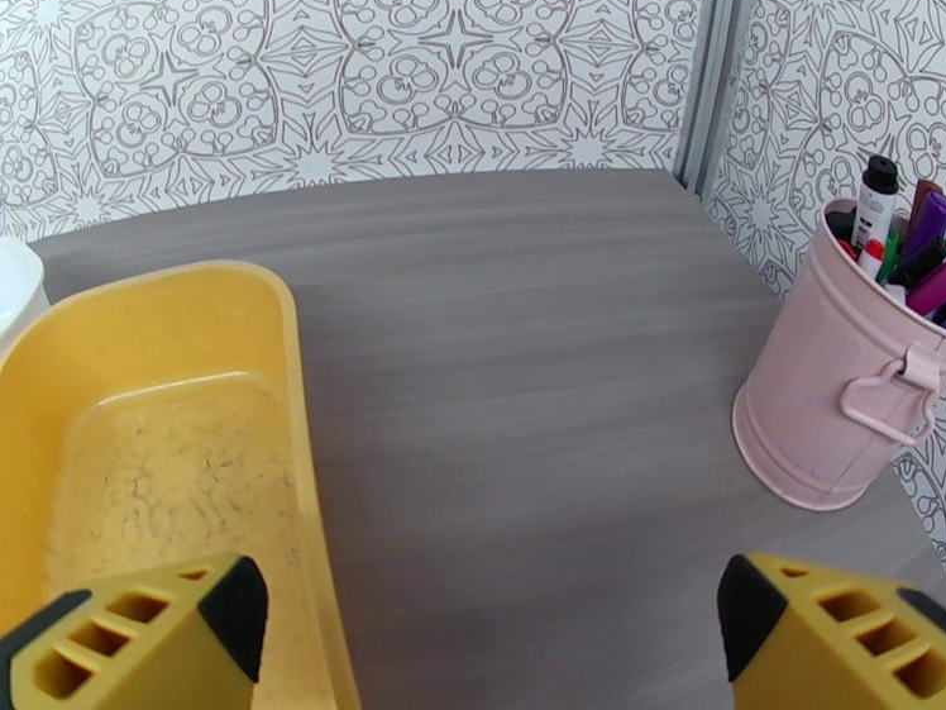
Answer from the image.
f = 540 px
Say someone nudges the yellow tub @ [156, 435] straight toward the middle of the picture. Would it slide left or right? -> right
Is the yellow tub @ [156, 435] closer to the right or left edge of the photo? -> left
